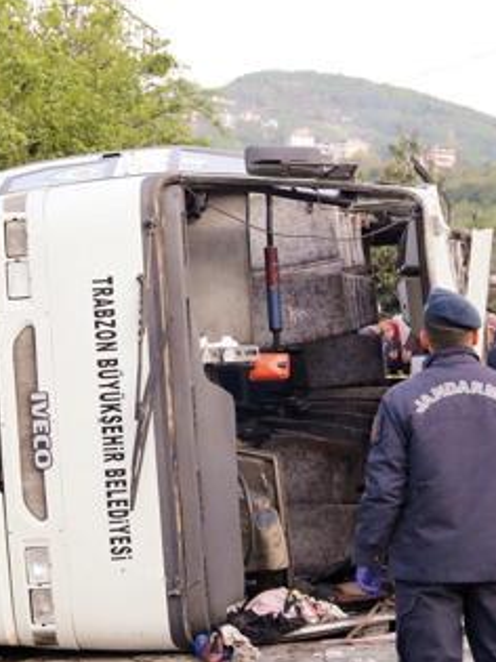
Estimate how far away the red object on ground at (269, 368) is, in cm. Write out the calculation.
Edge pixels: (248, 371), (291, 371)
Actual span ≈ 21.5 cm
Span in the image = 291 − 248 = 43 px
Focal length ≈ 1520 px
Depth = focal length × actual span / span in the image = 1520 × 21.5 / 43 = 760.0 cm
